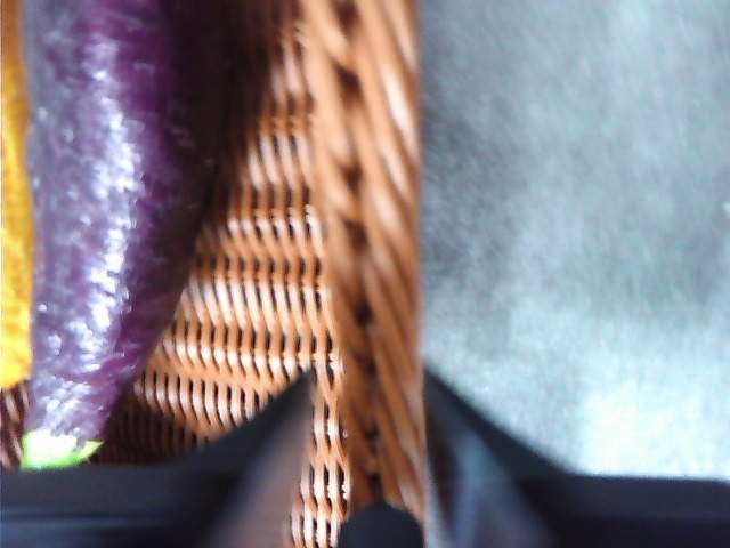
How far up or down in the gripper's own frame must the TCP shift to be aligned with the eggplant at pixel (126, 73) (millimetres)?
up 72
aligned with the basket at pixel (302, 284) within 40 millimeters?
Yes.
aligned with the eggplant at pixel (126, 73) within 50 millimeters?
No.
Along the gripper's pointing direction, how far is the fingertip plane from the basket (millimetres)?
39
